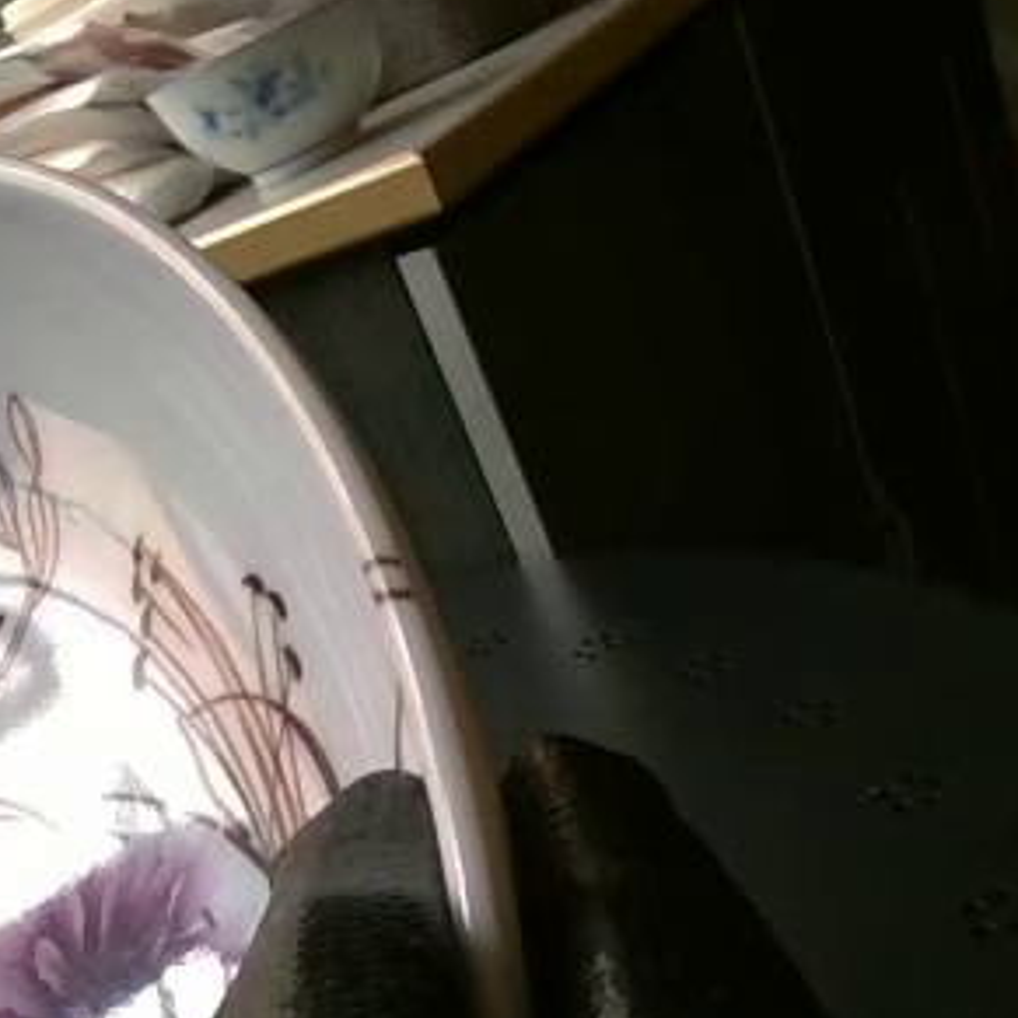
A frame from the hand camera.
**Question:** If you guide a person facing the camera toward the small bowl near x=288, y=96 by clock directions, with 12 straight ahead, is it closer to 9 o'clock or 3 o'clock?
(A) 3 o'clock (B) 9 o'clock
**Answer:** (A) 3 o'clock

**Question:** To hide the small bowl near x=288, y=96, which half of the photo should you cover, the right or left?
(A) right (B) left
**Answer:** (B) left

